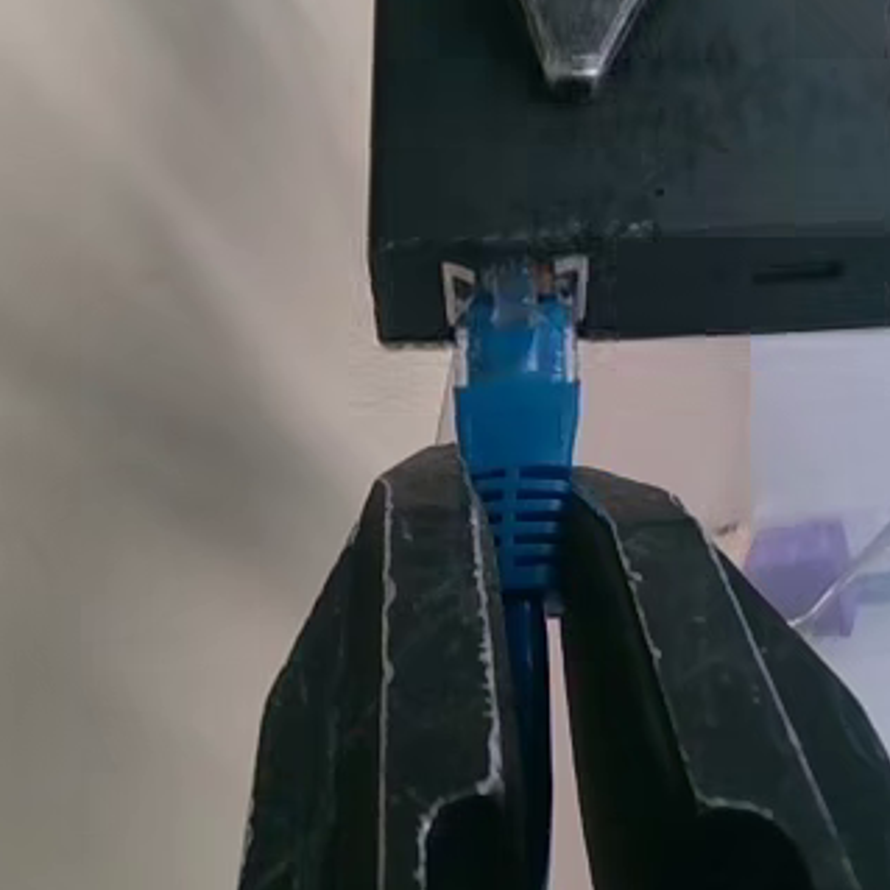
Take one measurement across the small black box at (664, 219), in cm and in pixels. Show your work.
Physical span ~ 3.5 cm
Edge pixels: (651, 7), (672, 336)
Apparent span = sqrt((672 - 651)**2 + (336 - 7)**2) = 330 px
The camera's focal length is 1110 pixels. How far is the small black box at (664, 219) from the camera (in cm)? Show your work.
Distance = focal length * physical span / apparent span = 1110 * 3.5 / 330 = 11.8 cm
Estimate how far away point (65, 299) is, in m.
0.226
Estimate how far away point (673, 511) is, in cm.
8.4
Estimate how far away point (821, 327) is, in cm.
12.2
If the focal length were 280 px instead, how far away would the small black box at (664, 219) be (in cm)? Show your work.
Distance = focal length * physical span / apparent span = 280 * 3.5 / 330 = 3.0 cm
